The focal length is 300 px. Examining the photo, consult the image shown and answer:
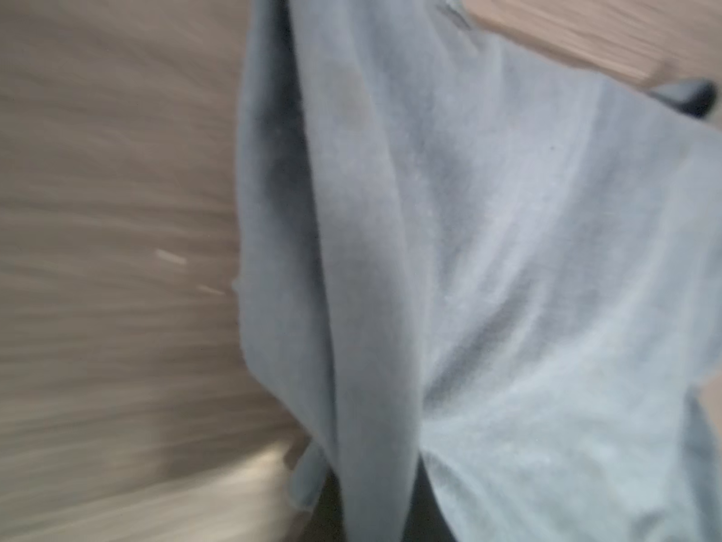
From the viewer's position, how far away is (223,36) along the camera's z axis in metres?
0.078

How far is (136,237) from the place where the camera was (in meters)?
0.079

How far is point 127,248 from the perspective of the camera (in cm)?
7.9

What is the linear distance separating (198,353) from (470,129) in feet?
0.320

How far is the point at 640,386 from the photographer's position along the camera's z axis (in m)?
0.129

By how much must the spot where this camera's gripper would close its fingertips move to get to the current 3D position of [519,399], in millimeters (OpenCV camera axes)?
(51, -7, 7)

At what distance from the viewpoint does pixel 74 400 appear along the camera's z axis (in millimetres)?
80

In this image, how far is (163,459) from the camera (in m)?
0.090

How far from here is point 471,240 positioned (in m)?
0.088

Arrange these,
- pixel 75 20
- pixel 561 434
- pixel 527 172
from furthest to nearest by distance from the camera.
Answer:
1. pixel 561 434
2. pixel 527 172
3. pixel 75 20

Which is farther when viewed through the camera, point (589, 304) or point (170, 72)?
point (589, 304)

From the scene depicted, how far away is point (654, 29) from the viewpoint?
13.4cm

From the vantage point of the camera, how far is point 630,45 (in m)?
0.127

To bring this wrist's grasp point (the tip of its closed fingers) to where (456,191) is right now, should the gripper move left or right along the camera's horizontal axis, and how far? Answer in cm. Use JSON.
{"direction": "right", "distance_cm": 2.5}

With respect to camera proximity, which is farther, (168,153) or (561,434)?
(561,434)

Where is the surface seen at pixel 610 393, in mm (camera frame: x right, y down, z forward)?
(101, 46, 121)

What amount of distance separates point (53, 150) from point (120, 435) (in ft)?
0.225

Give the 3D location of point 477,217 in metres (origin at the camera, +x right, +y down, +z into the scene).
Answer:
(0.035, -0.015, 0.088)

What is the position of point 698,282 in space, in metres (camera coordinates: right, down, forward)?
(0.156, 0.005, 0.134)

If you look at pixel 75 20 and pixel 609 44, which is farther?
pixel 609 44

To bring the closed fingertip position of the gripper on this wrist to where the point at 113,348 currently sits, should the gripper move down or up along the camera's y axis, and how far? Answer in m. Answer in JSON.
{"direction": "up", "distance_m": 0.029}

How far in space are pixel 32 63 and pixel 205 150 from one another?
0.119 feet

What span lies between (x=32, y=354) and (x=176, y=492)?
0.051 metres

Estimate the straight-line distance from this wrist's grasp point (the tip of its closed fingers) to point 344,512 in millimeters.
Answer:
36

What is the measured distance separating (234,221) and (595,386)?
0.466ft

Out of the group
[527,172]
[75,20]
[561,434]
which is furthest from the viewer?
[561,434]

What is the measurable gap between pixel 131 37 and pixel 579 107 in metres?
0.138
